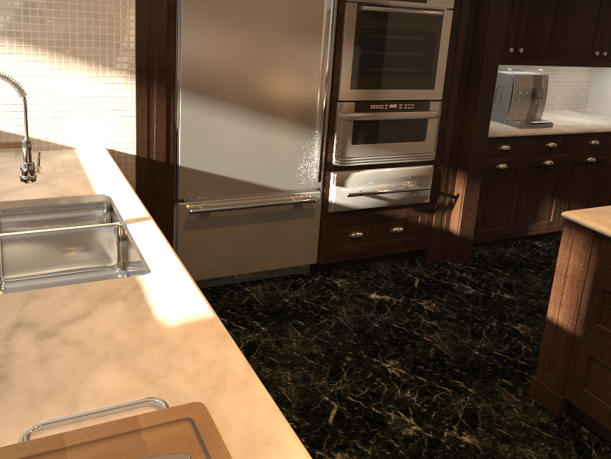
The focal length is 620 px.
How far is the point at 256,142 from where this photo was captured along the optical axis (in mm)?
3432

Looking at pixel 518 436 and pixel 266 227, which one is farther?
pixel 266 227

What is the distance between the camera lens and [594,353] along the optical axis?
2613 mm

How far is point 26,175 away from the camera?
6.27ft

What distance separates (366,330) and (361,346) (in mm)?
169

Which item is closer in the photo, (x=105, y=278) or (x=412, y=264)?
(x=105, y=278)

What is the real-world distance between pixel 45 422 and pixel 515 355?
8.61 feet

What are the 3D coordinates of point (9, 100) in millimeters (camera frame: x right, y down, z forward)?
(-1361, -592, 2817)

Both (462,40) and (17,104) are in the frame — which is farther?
(462,40)

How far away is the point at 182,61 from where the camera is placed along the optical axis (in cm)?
309

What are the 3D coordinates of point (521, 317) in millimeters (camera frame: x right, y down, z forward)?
(1260, 509, 3658)

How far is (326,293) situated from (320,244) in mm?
309

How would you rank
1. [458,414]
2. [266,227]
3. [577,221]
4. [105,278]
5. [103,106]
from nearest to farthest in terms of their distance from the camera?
[105,278] → [577,221] → [458,414] → [103,106] → [266,227]

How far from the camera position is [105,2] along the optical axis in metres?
2.83

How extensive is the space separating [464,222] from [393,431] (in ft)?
6.32

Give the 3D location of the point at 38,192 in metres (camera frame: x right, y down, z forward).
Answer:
(-1.03, -0.15, 2.40)

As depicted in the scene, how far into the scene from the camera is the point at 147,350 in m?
1.45

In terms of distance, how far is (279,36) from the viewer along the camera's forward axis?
10.7 ft

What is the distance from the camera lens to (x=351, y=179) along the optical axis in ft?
12.4

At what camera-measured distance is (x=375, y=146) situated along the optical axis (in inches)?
148

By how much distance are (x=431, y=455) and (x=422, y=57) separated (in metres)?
2.27

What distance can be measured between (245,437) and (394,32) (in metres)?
2.89

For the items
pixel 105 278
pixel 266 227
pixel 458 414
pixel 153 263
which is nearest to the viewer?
pixel 153 263
